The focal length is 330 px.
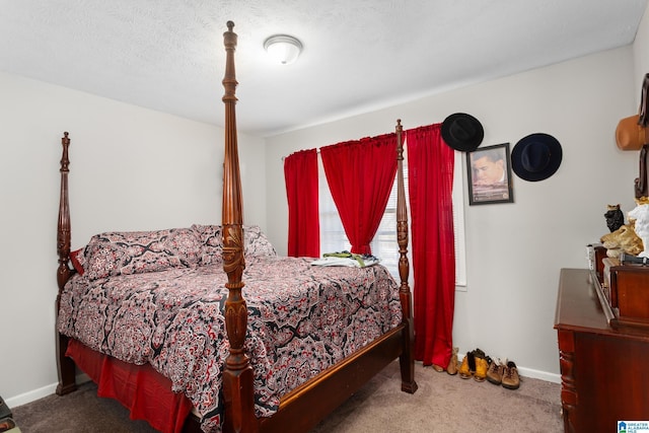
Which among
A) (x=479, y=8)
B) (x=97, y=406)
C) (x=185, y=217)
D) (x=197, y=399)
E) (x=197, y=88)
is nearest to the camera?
(x=197, y=399)

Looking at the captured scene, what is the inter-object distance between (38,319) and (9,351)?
0.81 ft

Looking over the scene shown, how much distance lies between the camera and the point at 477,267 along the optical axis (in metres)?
2.85

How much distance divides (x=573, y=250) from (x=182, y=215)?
11.6 ft

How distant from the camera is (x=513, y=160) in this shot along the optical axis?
2664 mm

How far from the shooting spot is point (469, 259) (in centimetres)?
289

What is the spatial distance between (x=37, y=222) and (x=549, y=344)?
4084 millimetres

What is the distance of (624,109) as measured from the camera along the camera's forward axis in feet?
7.49

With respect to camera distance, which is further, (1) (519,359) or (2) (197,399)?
(1) (519,359)

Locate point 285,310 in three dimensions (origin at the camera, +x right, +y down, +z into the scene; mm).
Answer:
(-196, 474, 1642)

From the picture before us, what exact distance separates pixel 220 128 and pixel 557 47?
327cm

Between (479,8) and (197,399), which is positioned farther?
(479,8)

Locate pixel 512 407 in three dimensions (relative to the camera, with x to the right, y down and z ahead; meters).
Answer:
(1.28, 1.30, 2.22)

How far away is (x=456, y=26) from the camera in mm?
1995

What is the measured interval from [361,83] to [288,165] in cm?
157

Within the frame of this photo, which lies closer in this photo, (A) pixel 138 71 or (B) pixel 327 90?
(A) pixel 138 71

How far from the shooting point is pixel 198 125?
12.0 feet

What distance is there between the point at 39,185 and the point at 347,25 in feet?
8.53

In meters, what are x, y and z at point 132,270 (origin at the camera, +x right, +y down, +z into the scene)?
(-1.47, 0.41, 2.49)

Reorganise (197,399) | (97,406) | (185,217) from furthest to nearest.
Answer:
(185,217) > (97,406) > (197,399)

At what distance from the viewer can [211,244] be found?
308cm

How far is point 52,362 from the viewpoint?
8.43 feet

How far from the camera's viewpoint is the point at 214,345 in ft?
4.50
